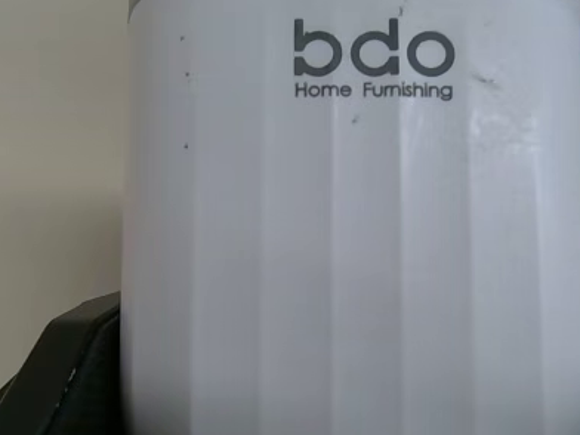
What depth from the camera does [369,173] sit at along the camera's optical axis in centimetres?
6.6

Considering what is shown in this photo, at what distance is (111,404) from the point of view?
2.91 inches

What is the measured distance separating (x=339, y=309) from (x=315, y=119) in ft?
0.07

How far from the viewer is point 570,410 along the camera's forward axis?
0.06 meters

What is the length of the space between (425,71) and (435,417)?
0.04 m

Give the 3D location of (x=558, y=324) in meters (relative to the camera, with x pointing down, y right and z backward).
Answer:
(0.012, 0.030, -0.065)

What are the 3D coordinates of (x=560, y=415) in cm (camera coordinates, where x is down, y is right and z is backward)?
(2.2, 3.0, -6.3)

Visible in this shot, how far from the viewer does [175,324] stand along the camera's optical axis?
0.07 metres

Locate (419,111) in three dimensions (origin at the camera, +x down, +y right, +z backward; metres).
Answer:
(-0.012, 0.015, -0.068)

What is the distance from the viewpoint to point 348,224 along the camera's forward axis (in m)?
0.07

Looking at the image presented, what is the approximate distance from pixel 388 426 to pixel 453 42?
45 millimetres

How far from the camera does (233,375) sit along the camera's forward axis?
0.06m

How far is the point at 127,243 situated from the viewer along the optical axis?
7.2cm

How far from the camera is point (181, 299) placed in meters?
0.07

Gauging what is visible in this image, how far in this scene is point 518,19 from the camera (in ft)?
0.23

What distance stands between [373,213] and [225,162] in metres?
0.02
